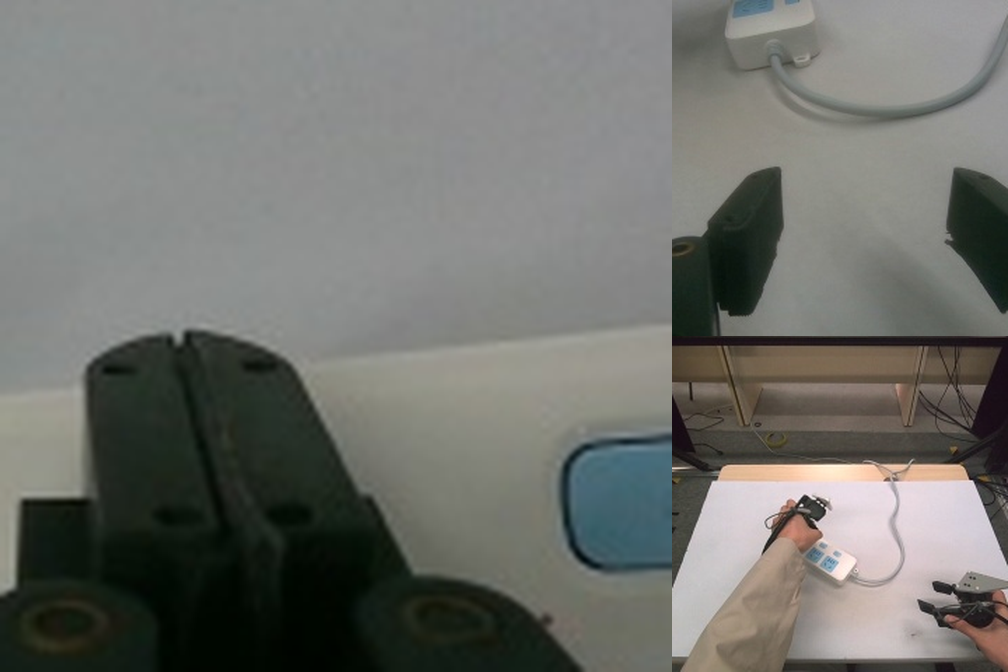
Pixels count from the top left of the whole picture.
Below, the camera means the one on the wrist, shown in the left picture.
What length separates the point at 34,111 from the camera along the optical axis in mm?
144

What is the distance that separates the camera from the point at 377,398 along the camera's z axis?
11.3 cm

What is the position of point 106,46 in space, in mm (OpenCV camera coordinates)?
(-29, -36, 145)

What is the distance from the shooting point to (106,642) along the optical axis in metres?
0.068

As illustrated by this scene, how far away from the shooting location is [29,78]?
0.145 metres

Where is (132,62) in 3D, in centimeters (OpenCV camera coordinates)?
(-2.5, -3.4, 14.5)

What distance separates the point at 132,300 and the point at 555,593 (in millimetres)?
61

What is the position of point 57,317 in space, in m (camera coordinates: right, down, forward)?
(-0.035, -0.002, 0.143)

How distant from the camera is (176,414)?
0.091 meters

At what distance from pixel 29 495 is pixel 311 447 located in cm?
3.5

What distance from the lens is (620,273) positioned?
0.471 feet

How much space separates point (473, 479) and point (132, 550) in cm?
4.4

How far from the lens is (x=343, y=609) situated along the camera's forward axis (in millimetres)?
78

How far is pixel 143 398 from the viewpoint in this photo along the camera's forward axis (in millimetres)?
93

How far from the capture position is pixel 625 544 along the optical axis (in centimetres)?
11.1

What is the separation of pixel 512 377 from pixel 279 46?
0.182ft

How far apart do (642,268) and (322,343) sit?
37 mm
